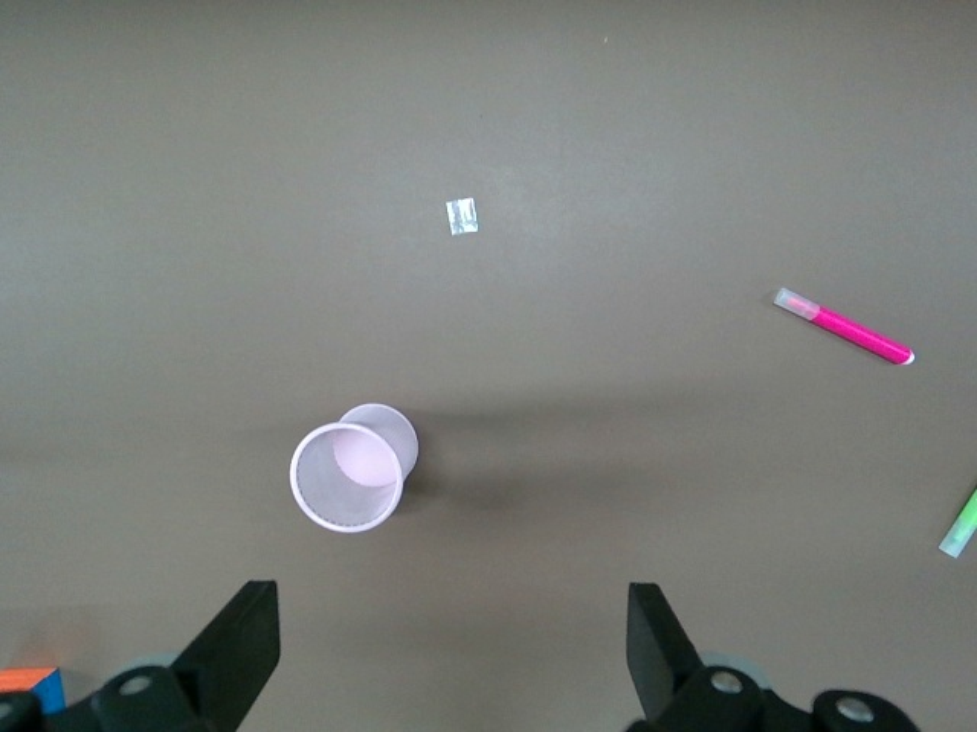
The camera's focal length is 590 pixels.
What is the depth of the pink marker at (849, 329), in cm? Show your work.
Actual size: about 13.2 cm
Edge pixels: (777, 293), (912, 361)
Size in the image = sqrt((912 - 777)^2 + (361 - 293)^2) = 151 px
Depth = focal length * actual size / size in the image = 590 * 13.2 / 151 = 51.6 cm
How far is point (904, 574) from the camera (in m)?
0.552
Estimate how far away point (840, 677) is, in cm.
57.5
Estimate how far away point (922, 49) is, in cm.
46.8
